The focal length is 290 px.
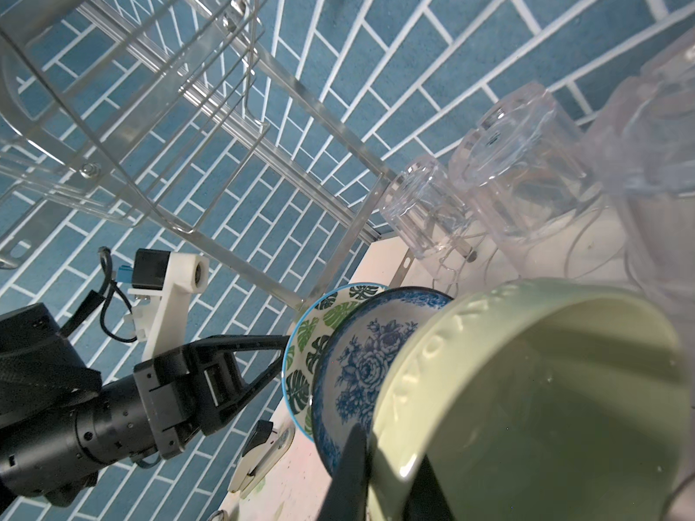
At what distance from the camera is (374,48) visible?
1.087 ft

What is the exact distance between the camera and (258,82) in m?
0.52

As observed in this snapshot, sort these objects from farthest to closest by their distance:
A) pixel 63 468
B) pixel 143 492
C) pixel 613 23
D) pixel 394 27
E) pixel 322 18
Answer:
pixel 143 492, pixel 322 18, pixel 394 27, pixel 63 468, pixel 613 23

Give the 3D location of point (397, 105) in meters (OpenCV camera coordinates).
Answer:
(0.066, -0.184, 0.376)

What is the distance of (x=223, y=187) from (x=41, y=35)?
36.4 centimetres

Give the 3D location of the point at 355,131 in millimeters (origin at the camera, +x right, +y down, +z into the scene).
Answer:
(16, -191, 476)

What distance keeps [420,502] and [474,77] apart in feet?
1.09

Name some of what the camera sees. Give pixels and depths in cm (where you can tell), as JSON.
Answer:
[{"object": "pale green bowl", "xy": [542, 406]}, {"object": "blue flowered bowl", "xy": [362, 361], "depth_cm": 19.5}]

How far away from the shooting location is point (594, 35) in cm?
20.2

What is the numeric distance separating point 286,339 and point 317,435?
0.10 meters

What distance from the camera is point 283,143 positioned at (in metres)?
0.66

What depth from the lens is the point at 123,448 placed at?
8.33 inches

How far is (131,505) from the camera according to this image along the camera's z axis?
1.972ft

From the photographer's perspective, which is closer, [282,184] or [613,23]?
[613,23]

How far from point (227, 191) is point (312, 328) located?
1.782 ft

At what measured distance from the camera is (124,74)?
63.8 cm

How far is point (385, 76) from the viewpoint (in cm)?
35.1

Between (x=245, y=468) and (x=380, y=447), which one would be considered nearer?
(x=380, y=447)
